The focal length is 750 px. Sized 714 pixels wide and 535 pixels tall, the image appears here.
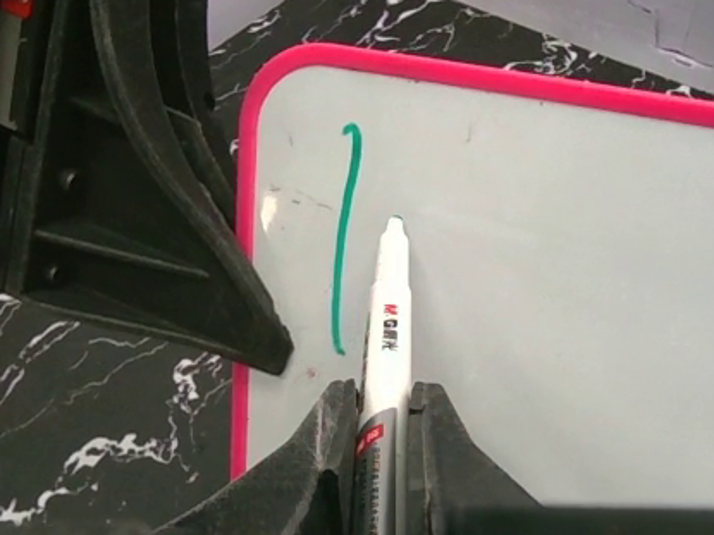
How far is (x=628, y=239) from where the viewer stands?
0.181 meters

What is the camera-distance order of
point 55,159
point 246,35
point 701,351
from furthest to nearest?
1. point 246,35
2. point 55,159
3. point 701,351

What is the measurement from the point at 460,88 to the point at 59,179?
11.0cm

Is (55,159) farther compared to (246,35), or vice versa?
(246,35)

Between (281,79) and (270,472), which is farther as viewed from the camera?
(281,79)

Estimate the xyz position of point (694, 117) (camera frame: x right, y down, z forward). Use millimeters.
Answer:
(78, -35, 168)

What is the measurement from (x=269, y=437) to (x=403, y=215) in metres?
0.088

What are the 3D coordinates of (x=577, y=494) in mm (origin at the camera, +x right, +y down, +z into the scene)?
(62, 64, 203)

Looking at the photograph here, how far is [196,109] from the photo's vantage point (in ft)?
0.745

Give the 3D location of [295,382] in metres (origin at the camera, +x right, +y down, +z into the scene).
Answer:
(-0.019, 0.036, 0.231)

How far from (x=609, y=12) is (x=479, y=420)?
523mm

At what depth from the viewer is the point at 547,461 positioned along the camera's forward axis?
8.05 inches

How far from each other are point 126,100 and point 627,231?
0.426 feet

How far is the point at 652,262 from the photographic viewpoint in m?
0.179

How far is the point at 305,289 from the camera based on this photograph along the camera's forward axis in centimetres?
22.1

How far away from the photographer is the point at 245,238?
224 mm

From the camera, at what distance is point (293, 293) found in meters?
0.223

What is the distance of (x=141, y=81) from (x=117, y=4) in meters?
0.019

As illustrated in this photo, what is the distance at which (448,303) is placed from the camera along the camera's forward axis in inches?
8.03

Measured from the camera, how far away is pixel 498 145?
0.187 metres

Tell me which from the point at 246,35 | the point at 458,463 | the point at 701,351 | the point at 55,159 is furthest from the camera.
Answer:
the point at 246,35

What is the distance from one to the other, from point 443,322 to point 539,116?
0.061 m

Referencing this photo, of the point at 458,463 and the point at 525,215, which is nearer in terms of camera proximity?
the point at 458,463
